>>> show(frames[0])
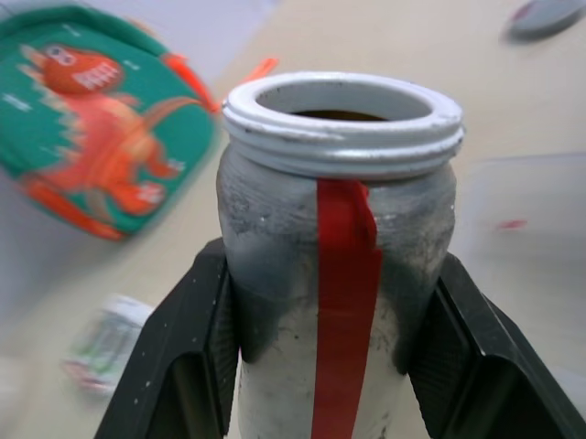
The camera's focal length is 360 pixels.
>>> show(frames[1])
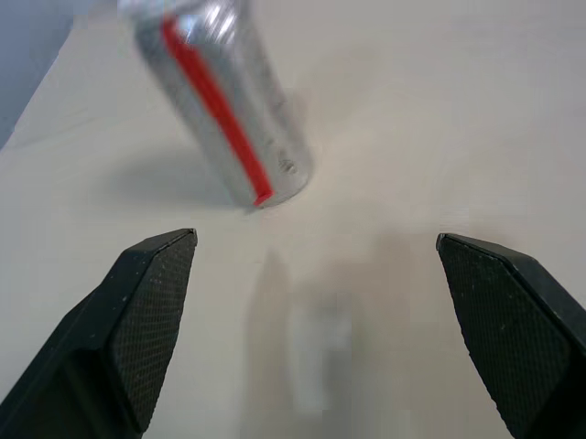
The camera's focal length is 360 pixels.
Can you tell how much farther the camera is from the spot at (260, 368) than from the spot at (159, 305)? Approx. 0.077 m
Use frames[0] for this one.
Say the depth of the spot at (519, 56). Approx. 0.294 m
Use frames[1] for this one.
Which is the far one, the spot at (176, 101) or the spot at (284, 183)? The spot at (284, 183)
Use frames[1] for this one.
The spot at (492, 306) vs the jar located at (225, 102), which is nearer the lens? The spot at (492, 306)
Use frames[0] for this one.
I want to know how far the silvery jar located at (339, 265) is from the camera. Approx. 0.057 m
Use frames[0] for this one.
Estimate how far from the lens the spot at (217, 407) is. Approx. 0.065 m
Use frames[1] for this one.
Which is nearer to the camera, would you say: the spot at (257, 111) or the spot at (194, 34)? The spot at (194, 34)
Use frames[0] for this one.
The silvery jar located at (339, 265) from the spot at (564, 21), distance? Approx. 0.352 m
